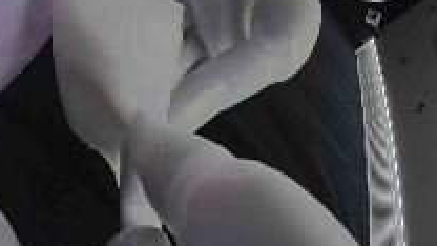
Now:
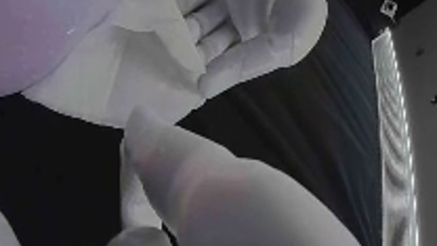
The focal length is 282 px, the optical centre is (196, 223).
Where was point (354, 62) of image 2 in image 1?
[339, 73]
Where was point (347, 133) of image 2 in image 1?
[333, 145]
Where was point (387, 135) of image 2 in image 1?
[372, 146]
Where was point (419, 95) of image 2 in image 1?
[404, 106]
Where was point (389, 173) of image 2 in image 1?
[376, 181]
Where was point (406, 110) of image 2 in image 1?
[391, 120]
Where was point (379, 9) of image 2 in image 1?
[363, 19]
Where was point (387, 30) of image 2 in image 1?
[371, 41]
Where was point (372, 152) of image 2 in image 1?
[357, 161]
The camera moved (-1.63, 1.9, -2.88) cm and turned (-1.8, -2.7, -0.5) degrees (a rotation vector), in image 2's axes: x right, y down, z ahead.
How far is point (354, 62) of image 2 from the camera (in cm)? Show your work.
Same point in image 1: (339, 73)
Lens distortion: too large to triangulate
Estimated depth ≈ 185.1 cm
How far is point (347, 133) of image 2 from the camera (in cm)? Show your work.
Same point in image 1: (333, 145)
Lens distortion: too large to triangulate
Estimated depth ≈ 143.5 cm
